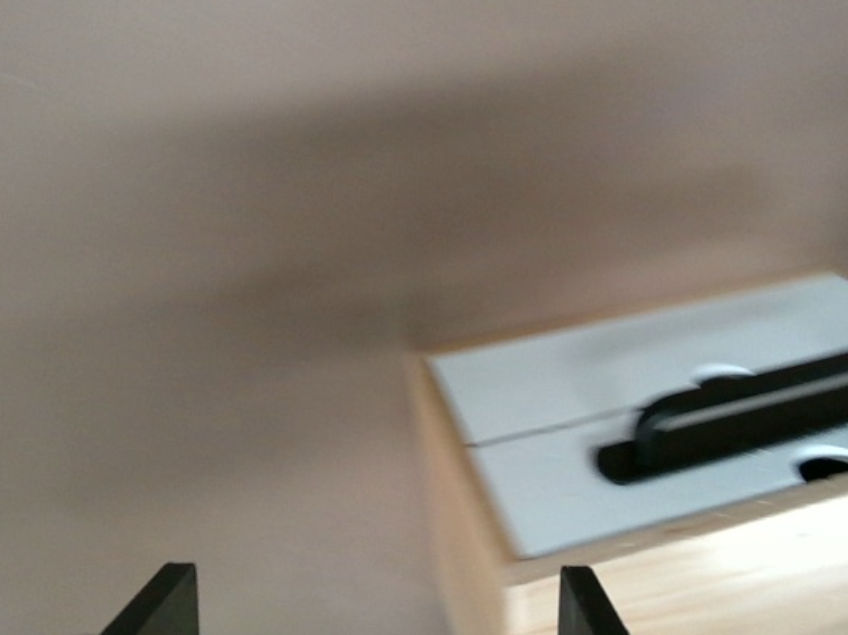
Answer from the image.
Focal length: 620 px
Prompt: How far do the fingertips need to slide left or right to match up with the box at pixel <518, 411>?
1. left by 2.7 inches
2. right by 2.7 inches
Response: 2

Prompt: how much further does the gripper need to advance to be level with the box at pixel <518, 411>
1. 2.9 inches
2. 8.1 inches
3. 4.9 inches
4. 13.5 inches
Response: 2

